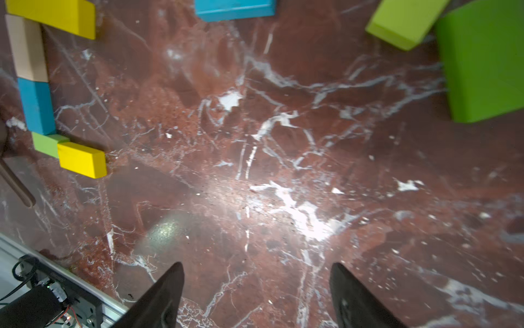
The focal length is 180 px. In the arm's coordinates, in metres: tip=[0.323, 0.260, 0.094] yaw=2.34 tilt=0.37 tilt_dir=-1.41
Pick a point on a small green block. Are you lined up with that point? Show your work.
Small green block: pixel (46, 142)
Spot straight below the gripper: (284, 199)
Error right in the picture ≈ -0.306 m
Error up in the picture ≈ 0.037 m
Picture right, in the arm's axes = (cos(yaw), sin(yaw)) = (cos(2.34), sin(2.34)) = (-0.696, 0.718)
Picture up, in the arm's axes = (-sin(yaw), cos(yaw)) = (-0.718, -0.696)
Move = error right × picture right + error up × picture up = -0.306 × (-0.696, 0.718) + 0.037 × (-0.718, -0.696) = (0.186, -0.245) m
Goal = tip + move = (0.323, 0.260) + (0.186, -0.245) = (0.509, 0.015) m
Distance to move = √(0.186² + (-0.245)²) = 0.308 m
Lined up (within 0.02 m)? 0.308 ≥ 0.02, so no
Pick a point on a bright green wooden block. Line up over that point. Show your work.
Bright green wooden block: pixel (402, 19)
Spot straight below the gripper: (284, 199)
Error right in the picture ≈ 0.068 m
Error up in the picture ≈ 0.122 m
Picture right, in the arm's axes = (cos(yaw), sin(yaw)) = (cos(2.34), sin(2.34)) = (-0.696, 0.718)
Picture up, in the arm's axes = (-sin(yaw), cos(yaw)) = (-0.718, -0.696)
Move = error right × picture right + error up × picture up = 0.068 × (-0.696, 0.718) + 0.122 × (-0.718, -0.696) = (-0.135, -0.036) m
Goal = tip + move = (0.323, 0.260) + (-0.135, -0.036) = (0.188, 0.224) m
Distance to move = √((-0.135)² + (-0.036)²) = 0.140 m
Lined up before moving (within 0.02 m)? 0.140 ≥ 0.02, so no
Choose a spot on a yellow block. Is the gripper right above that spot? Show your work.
Yellow block: pixel (82, 160)
Spot straight below the gripper: (284, 199)
Error right in the picture ≈ -0.241 m
Error up in the picture ≈ 0.021 m
Picture right, in the arm's axes = (cos(yaw), sin(yaw)) = (cos(2.34), sin(2.34)) = (-0.696, 0.718)
Picture up, in the arm's axes = (-sin(yaw), cos(yaw)) = (-0.718, -0.696)
Move = error right × picture right + error up × picture up = -0.241 × (-0.696, 0.718) + 0.021 × (-0.718, -0.696) = (0.153, -0.188) m
Goal = tip + move = (0.323, 0.260) + (0.153, -0.188) = (0.476, 0.072) m
Distance to move = √(0.153² + (-0.188)²) = 0.242 m
Lined up (within 0.02 m)? 0.242 ≥ 0.02, so no
